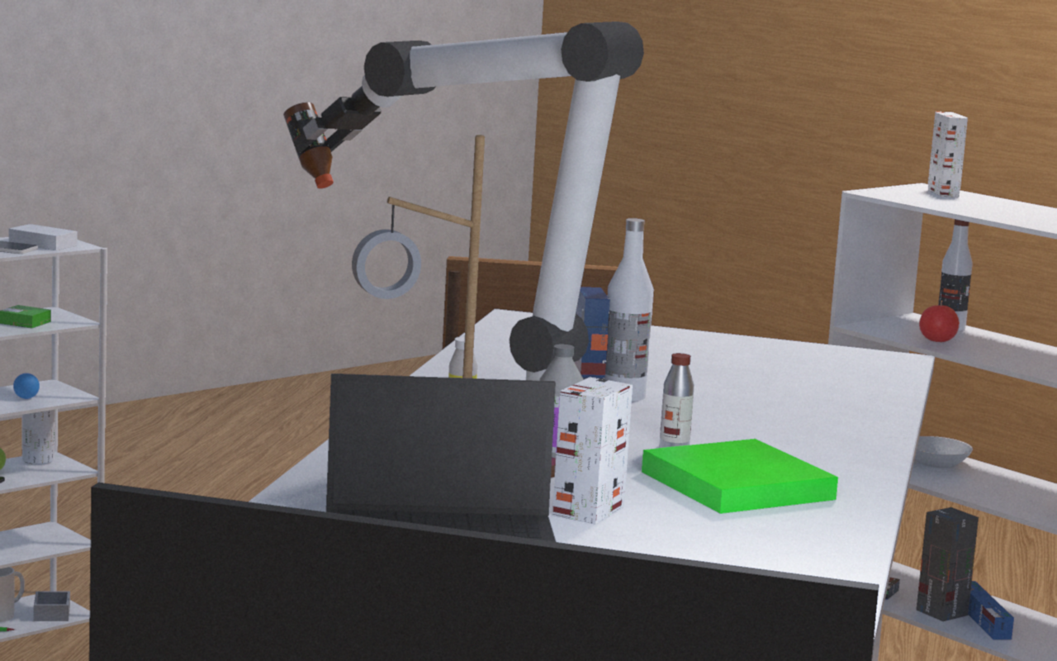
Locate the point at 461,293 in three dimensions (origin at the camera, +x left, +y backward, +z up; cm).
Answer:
(15.1, -469.3, 8.2)

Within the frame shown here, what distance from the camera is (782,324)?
6758mm

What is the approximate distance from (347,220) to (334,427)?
4261 mm

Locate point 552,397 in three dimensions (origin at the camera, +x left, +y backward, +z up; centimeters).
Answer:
(-3.2, -280.8, -9.0)

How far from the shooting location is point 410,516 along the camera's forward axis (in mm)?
2788

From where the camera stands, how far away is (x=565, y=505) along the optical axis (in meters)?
2.855

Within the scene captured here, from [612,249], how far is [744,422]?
3.908 metres

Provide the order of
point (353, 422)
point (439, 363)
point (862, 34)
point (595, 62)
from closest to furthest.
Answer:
point (353, 422) < point (595, 62) < point (439, 363) < point (862, 34)

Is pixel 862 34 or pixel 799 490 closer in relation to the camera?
pixel 799 490

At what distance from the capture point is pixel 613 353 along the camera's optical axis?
3488 millimetres

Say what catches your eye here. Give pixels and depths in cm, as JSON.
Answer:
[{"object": "bottle", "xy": [677, 403], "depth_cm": 319.6}]

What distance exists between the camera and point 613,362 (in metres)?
3.491

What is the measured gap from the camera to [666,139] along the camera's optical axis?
704.4 centimetres

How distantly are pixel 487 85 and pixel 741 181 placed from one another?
104.1 cm

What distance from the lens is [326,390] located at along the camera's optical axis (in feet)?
22.384

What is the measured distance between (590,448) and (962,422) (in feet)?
12.035

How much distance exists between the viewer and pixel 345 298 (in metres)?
7.067

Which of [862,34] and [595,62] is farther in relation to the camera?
[862,34]
